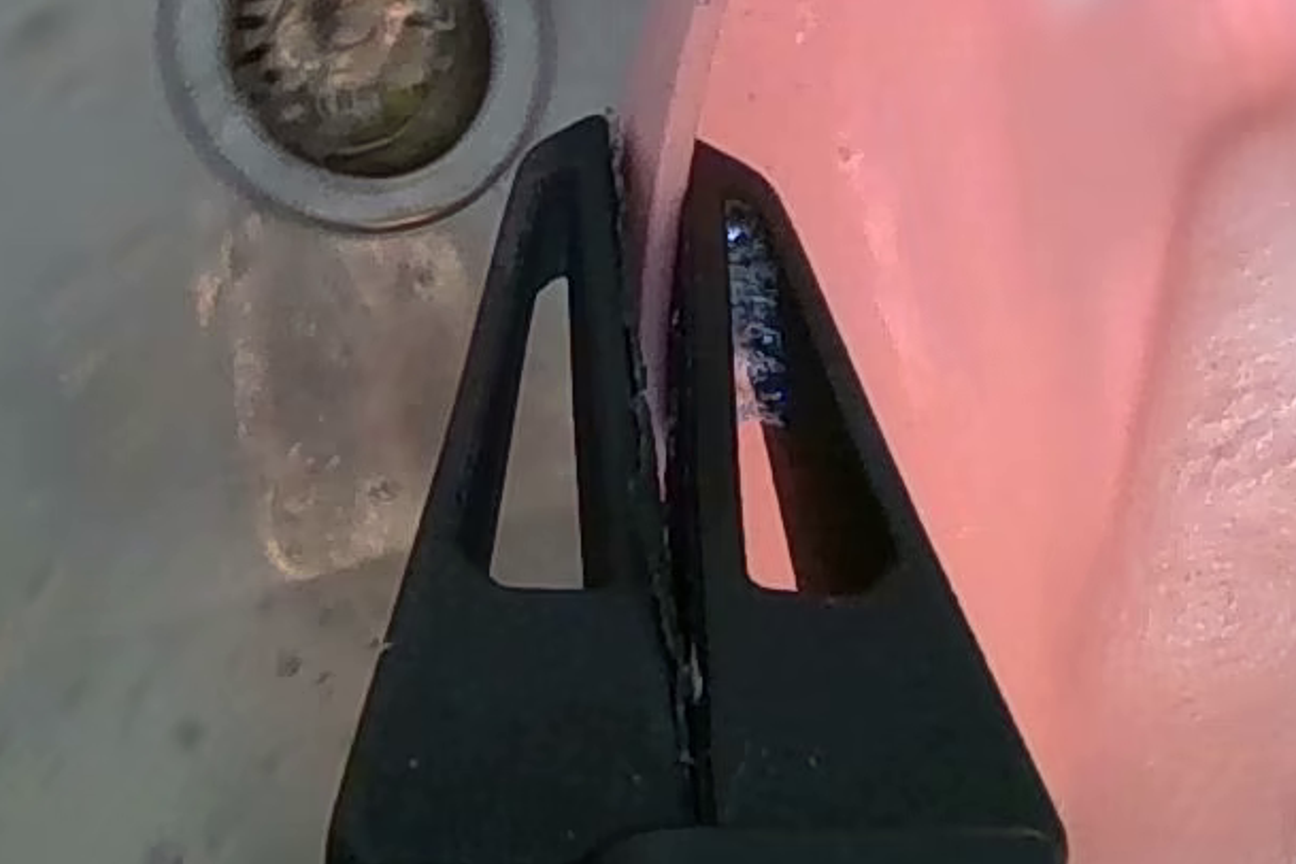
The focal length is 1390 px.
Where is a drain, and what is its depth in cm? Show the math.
Location: (352, 1)
Edges: (162, 38), (545, 38)
Apparent size = 545 − 162 = 383 px
True size ≈ 12.0 cm
Depth = focal length × true size ÷ apparent size = 1390 × 12.0 ÷ 383 = 43.6 cm
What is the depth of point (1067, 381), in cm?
21.3
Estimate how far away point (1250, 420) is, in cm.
22.4
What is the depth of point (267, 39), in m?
0.42
